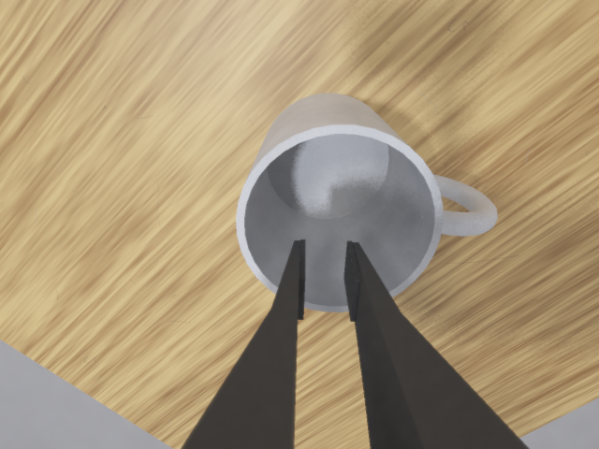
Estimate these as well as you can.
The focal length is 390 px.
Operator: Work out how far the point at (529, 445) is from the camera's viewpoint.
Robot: 1.28m or so.
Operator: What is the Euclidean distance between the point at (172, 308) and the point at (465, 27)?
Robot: Close to 0.25m.
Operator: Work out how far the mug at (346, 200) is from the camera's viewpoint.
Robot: It's roughly 0.23m from the lens.
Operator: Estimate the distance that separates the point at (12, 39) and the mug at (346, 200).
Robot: About 0.20m apart.
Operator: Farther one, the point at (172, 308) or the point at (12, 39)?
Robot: The point at (172, 308) is more distant.
